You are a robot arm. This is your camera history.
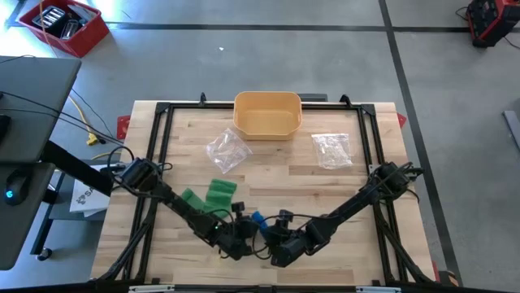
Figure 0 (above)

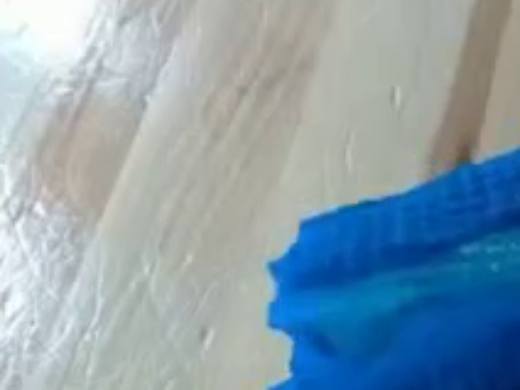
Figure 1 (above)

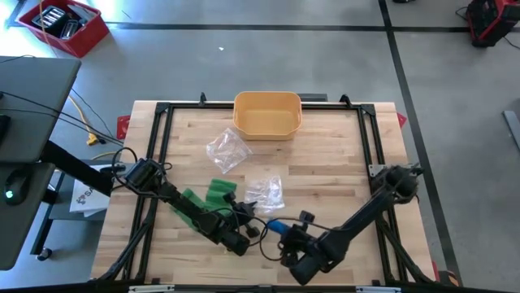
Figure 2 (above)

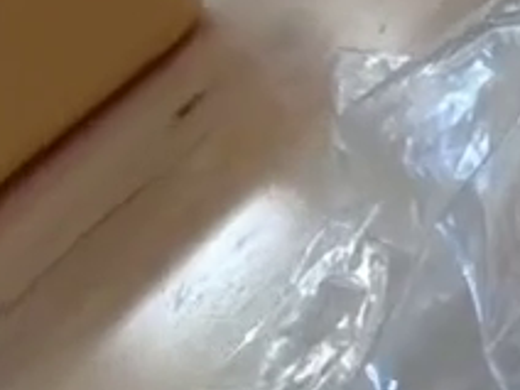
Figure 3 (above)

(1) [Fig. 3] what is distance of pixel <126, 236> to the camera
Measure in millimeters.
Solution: 290 mm
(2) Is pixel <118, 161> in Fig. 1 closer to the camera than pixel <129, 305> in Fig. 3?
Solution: Yes
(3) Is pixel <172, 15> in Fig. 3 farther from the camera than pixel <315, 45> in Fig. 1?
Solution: Yes
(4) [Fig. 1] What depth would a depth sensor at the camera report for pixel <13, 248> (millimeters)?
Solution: 206 mm
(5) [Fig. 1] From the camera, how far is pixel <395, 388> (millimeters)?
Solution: 101 mm
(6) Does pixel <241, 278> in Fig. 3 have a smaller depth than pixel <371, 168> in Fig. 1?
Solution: No
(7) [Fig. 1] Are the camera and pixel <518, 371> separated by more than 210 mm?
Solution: No
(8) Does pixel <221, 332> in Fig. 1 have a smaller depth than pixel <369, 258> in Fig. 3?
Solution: Yes
